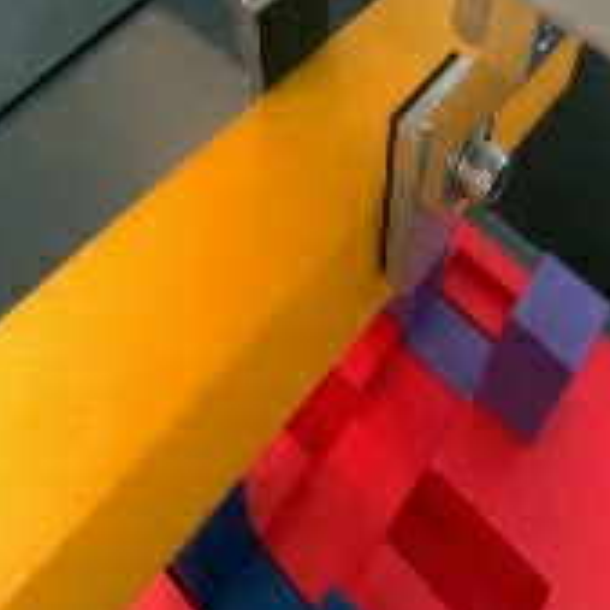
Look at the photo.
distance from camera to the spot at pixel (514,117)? 16.7 centimeters
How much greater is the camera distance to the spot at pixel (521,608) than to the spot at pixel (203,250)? 14.2 centimeters
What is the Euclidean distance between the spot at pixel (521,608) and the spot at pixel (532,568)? 3.4 centimeters
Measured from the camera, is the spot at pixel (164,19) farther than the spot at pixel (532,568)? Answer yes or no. yes
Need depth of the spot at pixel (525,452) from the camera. 25.0 centimeters
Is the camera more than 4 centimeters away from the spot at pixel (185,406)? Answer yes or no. yes
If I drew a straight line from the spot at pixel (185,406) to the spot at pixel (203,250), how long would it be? 2.7 centimeters
